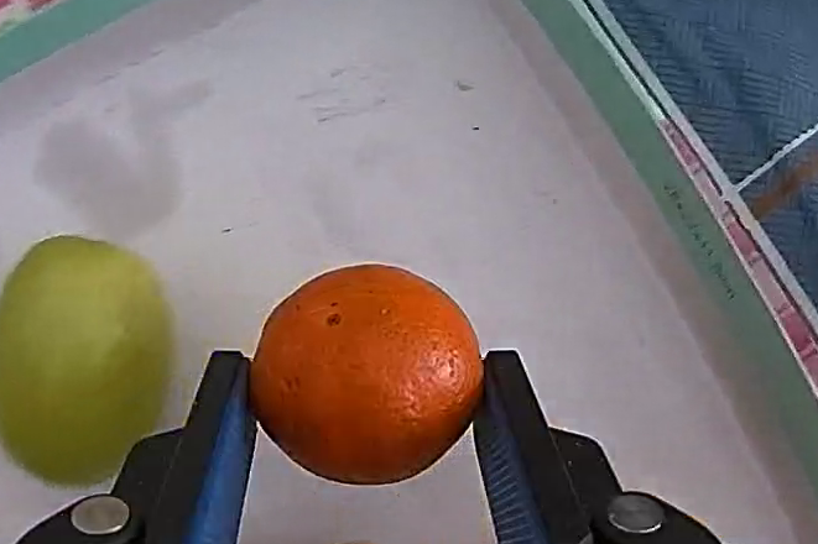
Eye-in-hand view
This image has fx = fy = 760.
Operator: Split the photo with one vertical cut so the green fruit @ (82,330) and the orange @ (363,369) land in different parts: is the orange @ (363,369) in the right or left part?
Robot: right
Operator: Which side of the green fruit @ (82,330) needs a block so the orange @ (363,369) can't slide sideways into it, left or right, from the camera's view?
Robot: right
